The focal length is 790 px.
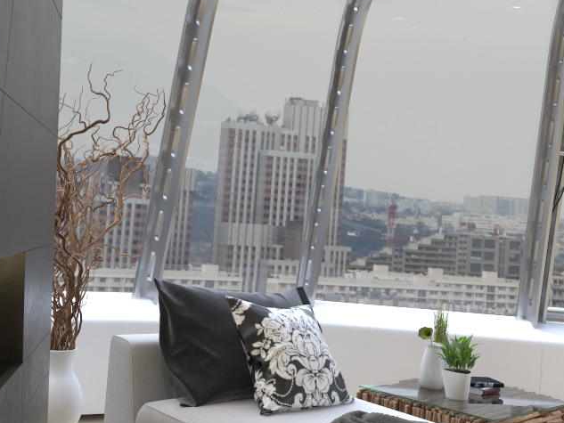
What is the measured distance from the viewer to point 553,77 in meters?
5.61

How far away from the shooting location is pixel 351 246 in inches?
240

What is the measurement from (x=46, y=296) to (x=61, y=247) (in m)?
0.73

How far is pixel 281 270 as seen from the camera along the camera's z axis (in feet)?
20.0

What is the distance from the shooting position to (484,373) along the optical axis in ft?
18.5

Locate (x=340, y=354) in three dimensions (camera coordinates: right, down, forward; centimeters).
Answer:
(42, 102, 570)

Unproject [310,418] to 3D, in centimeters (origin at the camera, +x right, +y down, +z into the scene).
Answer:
(13, 92, 359)

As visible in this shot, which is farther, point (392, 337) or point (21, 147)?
point (392, 337)

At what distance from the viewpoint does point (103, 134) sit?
5.13 metres

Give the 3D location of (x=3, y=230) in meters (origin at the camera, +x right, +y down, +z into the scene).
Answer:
(-0.77, 0.05, 2.17)

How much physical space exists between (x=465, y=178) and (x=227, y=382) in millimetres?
2873

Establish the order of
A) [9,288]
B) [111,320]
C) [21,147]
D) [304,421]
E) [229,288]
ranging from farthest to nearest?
[229,288] → [111,320] → [304,421] → [9,288] → [21,147]

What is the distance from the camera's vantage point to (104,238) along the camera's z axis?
536cm

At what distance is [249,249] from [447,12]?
7.33 feet

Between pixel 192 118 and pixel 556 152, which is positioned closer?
pixel 192 118

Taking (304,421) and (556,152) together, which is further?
(556,152)

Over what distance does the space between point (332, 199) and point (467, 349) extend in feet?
6.17

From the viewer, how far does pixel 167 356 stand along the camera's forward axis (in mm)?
3853

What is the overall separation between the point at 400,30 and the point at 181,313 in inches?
112

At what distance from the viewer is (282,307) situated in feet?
13.8

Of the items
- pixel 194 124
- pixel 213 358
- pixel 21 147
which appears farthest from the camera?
pixel 194 124

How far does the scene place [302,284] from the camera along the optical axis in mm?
6179

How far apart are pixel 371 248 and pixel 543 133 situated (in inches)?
59.7
